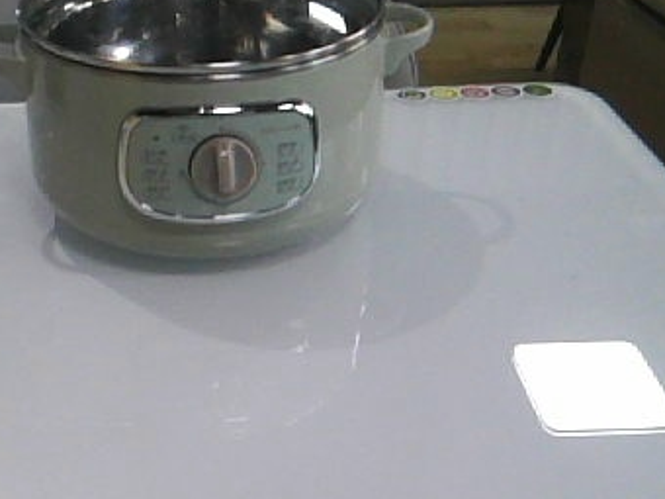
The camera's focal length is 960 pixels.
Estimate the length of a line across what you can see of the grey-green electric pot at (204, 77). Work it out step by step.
Actual size ≈ 25.4 cm
Edge pixels: (17, 6), (371, 174)
Apparent size = √((371 - 17)² + (174 - 6)²) = 392 px
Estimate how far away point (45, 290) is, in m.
0.617
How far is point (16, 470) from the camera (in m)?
0.485
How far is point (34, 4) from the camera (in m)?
0.636
